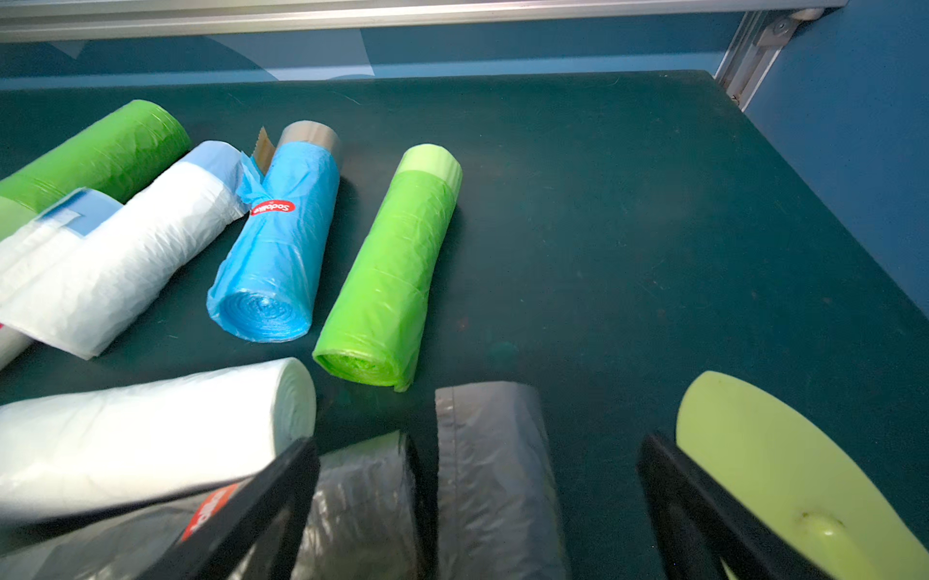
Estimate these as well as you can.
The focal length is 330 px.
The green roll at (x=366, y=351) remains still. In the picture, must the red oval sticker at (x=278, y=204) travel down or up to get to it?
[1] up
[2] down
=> 2
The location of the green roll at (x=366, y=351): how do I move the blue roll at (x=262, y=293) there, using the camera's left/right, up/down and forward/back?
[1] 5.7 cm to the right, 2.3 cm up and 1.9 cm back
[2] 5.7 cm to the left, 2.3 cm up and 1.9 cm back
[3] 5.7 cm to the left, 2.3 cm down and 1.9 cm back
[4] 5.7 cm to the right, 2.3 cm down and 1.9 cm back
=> 4
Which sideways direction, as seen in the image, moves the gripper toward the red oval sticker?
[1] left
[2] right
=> 1
